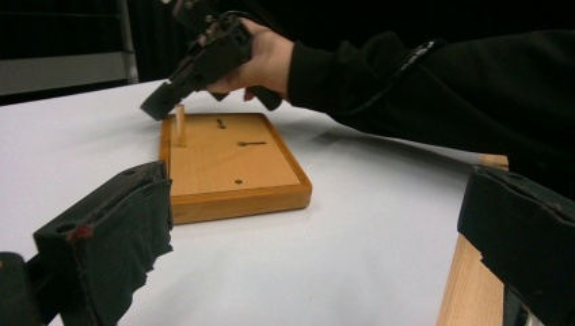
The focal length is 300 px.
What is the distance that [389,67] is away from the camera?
29.7 centimetres

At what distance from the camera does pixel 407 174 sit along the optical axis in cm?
32.3

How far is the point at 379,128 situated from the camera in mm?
332

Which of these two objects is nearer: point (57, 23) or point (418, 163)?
point (418, 163)

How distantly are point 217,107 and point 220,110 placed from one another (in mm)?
13

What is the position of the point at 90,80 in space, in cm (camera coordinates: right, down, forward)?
(-106.5, -44.4, 157.4)

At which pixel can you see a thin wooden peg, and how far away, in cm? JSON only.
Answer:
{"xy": [181, 125], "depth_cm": 28.7}

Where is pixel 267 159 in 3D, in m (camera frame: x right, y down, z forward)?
(-0.019, -0.003, 0.276)

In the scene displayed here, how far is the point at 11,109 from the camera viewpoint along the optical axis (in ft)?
1.18

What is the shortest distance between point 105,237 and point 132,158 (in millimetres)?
259

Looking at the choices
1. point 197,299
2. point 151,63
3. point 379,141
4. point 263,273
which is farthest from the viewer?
point 151,63

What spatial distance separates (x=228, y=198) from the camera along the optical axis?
220 mm

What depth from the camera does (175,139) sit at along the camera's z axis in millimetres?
296

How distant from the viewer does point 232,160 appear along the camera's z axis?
26.9 cm

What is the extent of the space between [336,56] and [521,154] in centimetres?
20.1

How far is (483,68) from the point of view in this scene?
0.871 feet

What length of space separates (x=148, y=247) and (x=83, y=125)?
339 mm

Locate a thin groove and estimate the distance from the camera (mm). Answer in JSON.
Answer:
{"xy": [251, 143], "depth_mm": 303}

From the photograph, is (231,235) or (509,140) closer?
(231,235)
